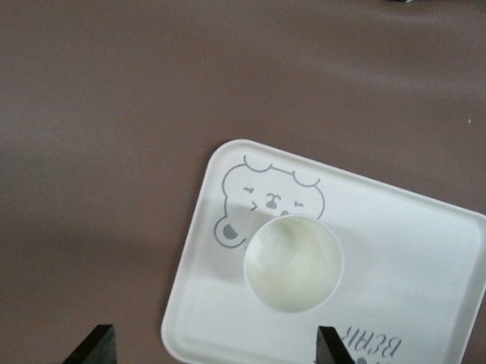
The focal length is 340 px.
### Left or right of the gripper: the tray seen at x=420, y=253?
Right

### In gripper-forward terms, how far away is the white cup from the tips? A rough figure will do. Don't use digits.
Eighteen centimetres

### Tell me the along-axis distance from the gripper's tips to the tray. A rough figure will do. Don't use digits.
Nineteen centimetres

### Which direction and how far sideways to align the fingertips with the white cup? A rough figure will do. Don't use digits.
Six centimetres right

